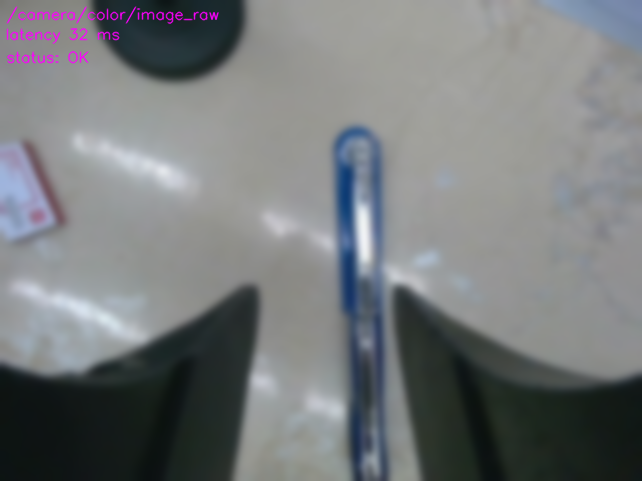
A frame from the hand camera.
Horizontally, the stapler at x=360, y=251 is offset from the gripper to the right.
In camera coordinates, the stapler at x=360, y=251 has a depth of 30 centimeters.
